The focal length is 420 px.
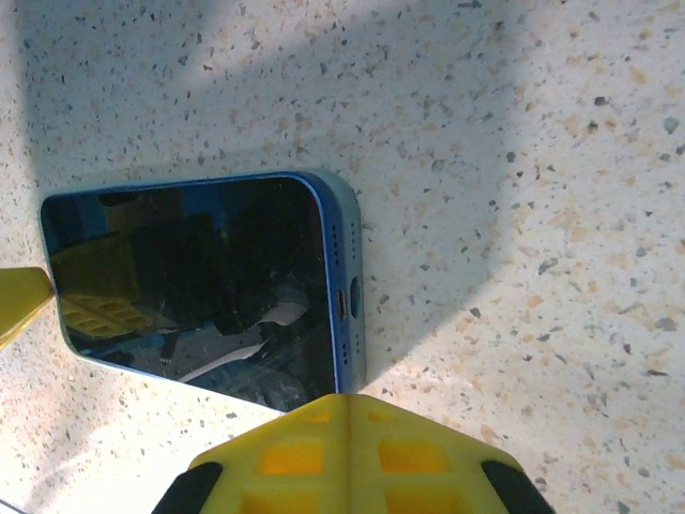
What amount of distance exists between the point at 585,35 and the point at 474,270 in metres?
0.058

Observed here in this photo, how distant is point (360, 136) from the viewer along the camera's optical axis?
118 mm

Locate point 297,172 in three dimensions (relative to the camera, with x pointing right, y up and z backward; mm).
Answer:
(-12, 23, -110)

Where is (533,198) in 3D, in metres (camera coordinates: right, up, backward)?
(0.046, 0.015, -0.100)

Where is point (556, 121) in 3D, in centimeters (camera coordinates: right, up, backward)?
(4.9, 3.2, -9.6)

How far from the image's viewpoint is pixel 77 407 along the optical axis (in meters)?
0.213

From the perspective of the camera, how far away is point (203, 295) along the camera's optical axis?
13.7 centimetres

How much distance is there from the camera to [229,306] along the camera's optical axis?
132 millimetres

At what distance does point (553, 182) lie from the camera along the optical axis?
0.098 m

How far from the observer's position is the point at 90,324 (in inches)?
6.89

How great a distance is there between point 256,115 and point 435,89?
0.058 metres

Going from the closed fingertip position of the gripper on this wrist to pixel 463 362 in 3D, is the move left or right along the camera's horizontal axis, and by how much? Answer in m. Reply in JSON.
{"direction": "right", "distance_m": 0.032}

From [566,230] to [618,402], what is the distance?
4.3 cm

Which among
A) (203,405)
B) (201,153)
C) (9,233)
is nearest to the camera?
(201,153)

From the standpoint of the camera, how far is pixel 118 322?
0.540 feet

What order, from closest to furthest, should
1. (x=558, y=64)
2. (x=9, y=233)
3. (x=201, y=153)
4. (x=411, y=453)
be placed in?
(x=411, y=453) < (x=558, y=64) < (x=201, y=153) < (x=9, y=233)

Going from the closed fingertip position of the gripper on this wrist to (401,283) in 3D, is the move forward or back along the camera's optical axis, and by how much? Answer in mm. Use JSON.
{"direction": "forward", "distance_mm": 27}

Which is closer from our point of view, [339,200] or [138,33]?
[339,200]

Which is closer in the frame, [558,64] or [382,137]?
[558,64]

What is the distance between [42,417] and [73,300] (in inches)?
4.06

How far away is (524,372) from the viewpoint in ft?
0.353

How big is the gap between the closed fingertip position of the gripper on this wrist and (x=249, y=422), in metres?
0.078

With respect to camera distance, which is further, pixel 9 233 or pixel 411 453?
pixel 9 233

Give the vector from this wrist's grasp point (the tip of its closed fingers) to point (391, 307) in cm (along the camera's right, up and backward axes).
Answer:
(1.2, 2.1, -2.9)

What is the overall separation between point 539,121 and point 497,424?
0.079m

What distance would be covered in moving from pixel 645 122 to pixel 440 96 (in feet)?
0.149

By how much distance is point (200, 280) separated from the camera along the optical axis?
136mm
